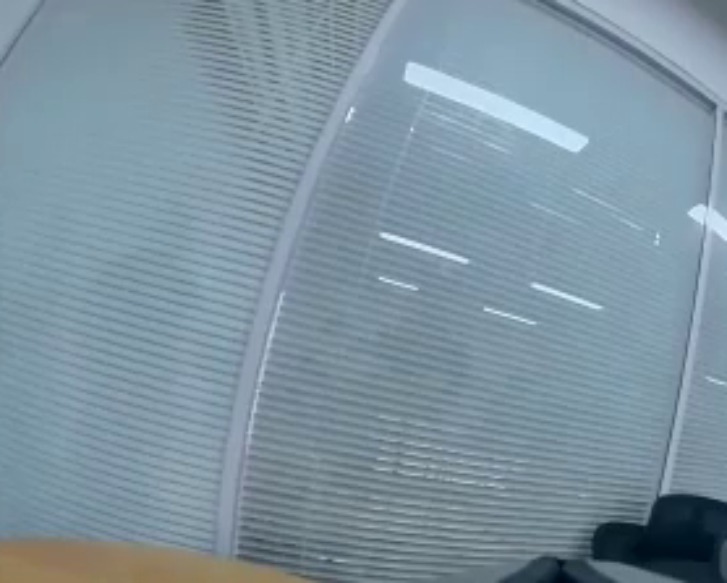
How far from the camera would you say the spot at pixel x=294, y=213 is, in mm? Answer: About 919 mm
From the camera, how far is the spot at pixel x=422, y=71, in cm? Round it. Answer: About 100 cm
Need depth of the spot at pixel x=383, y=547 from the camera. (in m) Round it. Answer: About 0.80 m
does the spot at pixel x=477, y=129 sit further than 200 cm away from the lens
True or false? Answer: False
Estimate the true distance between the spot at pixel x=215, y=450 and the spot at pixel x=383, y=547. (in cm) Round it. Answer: About 41 cm
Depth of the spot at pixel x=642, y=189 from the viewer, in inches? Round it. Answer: About 37 in
